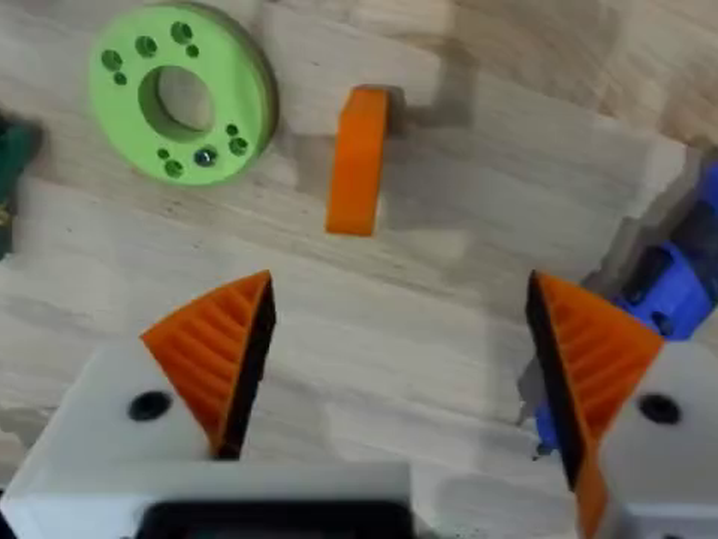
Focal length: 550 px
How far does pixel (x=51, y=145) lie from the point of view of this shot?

31.4 cm

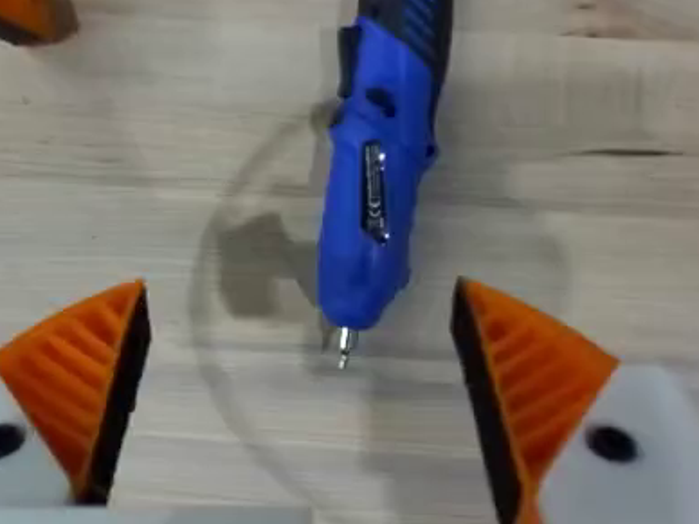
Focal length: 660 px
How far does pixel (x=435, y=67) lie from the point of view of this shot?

32.3 cm

